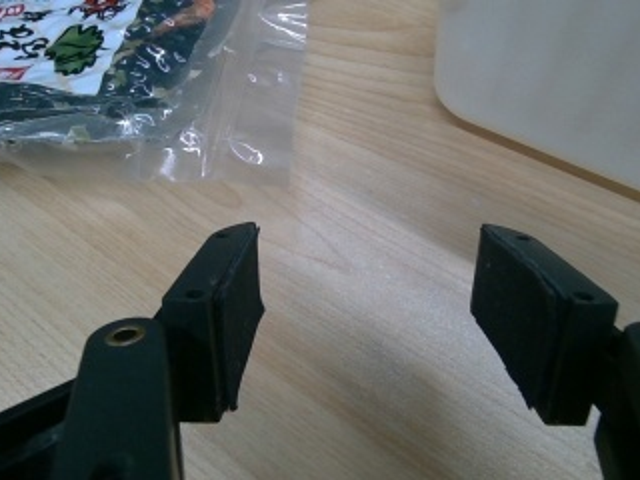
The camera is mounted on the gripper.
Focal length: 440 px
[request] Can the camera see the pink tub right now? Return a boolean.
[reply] False
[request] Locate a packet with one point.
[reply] <77, 69>
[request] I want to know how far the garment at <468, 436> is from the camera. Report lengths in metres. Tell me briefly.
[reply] I don't see the garment anywhere in the frame.
